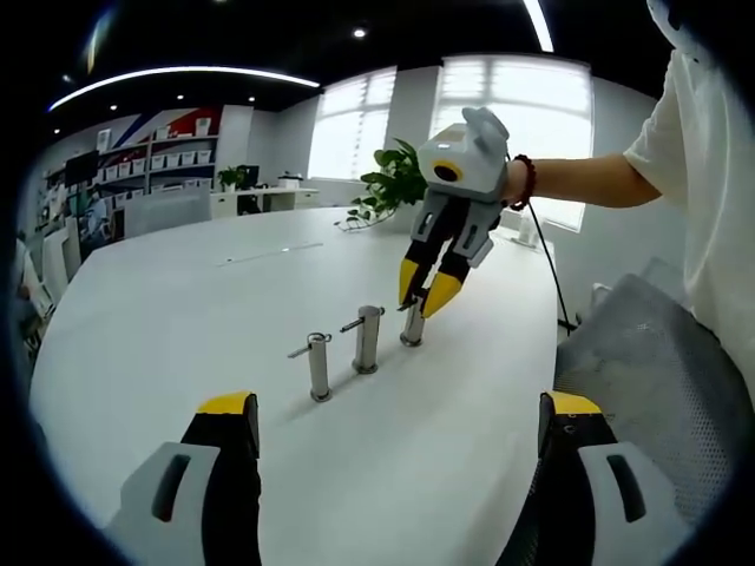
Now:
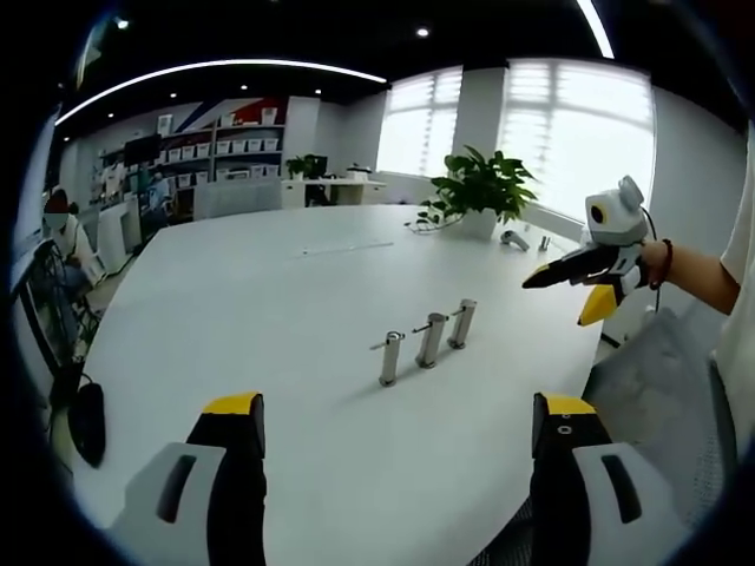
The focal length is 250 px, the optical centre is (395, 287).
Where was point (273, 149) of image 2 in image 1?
[206, 161]
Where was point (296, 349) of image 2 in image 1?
[216, 366]
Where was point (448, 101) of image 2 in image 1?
[381, 103]
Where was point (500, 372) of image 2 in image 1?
[455, 366]
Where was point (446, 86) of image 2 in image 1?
[379, 87]
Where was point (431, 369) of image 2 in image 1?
[371, 374]
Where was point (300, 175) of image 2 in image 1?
[232, 186]
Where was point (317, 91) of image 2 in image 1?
[251, 98]
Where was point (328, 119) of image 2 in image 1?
[261, 128]
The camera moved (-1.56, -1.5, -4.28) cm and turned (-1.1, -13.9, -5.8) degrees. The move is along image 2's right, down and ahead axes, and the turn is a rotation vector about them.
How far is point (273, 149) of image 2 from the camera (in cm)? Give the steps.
In image 1: (206, 161)
Lens distortion: too large to triangulate
Estimated depth ~ 398.2 cm
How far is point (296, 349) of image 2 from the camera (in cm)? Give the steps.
In image 1: (216, 366)
Lens distortion: too large to triangulate
Estimated depth ~ 27.4 cm
